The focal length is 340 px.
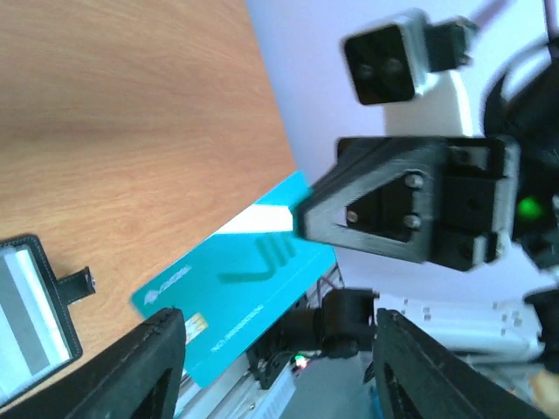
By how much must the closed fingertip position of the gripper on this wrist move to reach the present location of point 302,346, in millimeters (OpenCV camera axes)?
(36, 164, 386)

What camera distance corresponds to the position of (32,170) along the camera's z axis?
0.900ft

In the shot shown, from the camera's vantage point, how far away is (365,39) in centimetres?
18.1

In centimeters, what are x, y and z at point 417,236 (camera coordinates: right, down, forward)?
(7.2, 1.5, 17.3)

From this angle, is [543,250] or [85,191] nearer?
[543,250]

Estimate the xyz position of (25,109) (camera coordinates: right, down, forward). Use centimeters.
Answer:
(-20.9, -8.1, 28.1)

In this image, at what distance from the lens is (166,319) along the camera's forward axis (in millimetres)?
88

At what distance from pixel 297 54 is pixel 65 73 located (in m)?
0.534

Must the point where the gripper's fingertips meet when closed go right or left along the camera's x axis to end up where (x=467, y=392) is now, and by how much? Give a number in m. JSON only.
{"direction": "right", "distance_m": 0.031}

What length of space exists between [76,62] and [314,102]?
19.91 inches

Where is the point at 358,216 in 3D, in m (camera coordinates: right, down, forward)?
(0.047, 0.005, 0.196)

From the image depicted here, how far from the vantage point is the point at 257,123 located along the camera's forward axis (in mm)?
640

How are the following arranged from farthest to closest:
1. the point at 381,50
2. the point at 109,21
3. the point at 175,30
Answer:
1. the point at 175,30
2. the point at 109,21
3. the point at 381,50

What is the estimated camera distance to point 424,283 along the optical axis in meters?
0.738

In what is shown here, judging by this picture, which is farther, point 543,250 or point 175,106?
point 175,106

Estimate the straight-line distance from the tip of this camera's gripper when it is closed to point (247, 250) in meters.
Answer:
0.047

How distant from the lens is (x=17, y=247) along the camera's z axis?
24.5cm

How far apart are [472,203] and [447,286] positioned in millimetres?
636

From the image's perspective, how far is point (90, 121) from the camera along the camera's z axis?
332 mm

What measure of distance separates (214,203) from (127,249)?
0.156 meters

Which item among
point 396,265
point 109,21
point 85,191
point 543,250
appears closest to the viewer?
point 543,250

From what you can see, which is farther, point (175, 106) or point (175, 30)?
point (175, 30)

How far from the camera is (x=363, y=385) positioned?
75.4cm

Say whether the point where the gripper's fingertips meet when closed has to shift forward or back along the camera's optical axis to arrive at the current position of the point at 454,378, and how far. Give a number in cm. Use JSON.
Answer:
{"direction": "back", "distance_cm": 3.6}

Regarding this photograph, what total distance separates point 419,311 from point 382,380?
1.259 ft

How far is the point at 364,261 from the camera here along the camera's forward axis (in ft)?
2.580

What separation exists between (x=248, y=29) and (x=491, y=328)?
2.243ft
